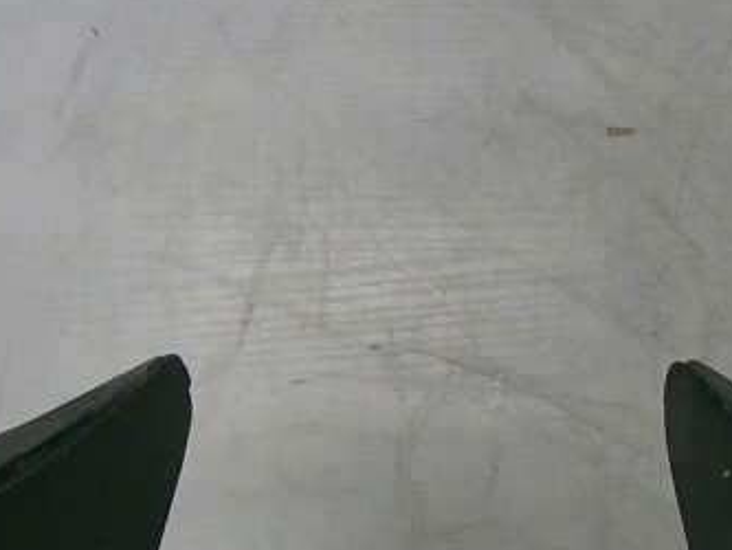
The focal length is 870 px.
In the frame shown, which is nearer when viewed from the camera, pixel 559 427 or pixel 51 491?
pixel 51 491

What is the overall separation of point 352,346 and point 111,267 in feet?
0.303

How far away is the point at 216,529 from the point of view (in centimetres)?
31.2

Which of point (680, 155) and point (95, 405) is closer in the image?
point (95, 405)

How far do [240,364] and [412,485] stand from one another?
0.075 meters

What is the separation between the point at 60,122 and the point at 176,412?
21.6cm

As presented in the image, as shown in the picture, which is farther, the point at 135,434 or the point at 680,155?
the point at 680,155

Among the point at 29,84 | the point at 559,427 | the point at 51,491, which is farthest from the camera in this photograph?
the point at 29,84

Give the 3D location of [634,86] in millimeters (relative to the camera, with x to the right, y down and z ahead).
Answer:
(102, -72, 321)

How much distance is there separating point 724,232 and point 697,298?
2.7 centimetres

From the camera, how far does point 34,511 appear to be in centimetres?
10.0

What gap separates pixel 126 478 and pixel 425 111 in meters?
0.226

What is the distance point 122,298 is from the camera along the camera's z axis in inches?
12.74

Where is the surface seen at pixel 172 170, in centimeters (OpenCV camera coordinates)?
(-7.0, -3.9, 32.8)

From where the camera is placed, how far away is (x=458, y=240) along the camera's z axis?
31.9cm

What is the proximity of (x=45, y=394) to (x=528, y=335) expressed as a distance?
175mm

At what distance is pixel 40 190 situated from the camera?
330 millimetres

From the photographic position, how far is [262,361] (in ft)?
1.043

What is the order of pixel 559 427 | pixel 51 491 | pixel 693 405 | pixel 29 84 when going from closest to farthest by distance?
pixel 51 491 → pixel 693 405 → pixel 559 427 → pixel 29 84

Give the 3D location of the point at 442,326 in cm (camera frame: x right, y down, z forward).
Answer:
(2.9, 1.9, 31.5)

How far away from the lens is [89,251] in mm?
326

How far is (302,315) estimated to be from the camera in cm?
31.9

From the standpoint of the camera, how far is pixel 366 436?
1.026 ft
